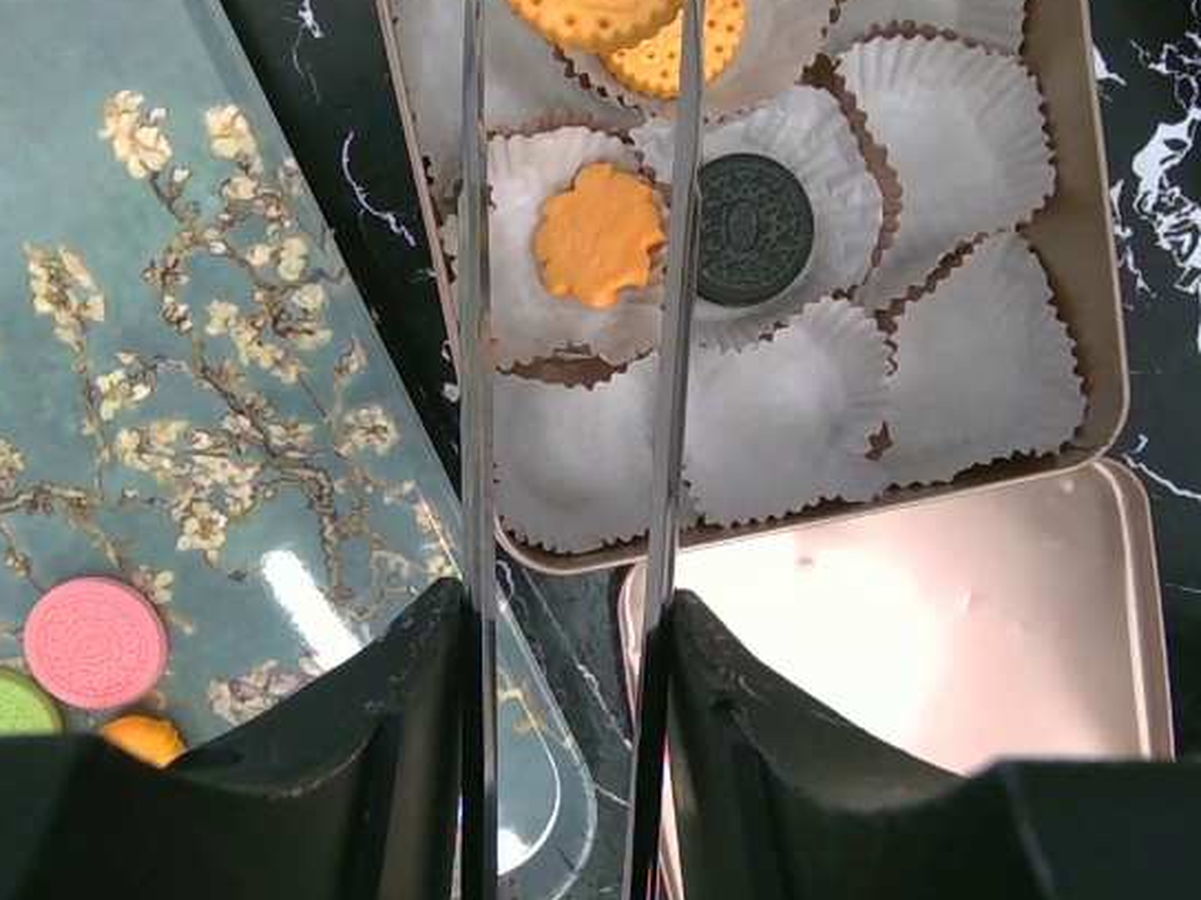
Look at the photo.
Does the pink disc measure less than 0.075 m in width?
Answer:
yes
In this image, would the tray @ (983, 629) be right or left of the pink disc?
Answer:
right
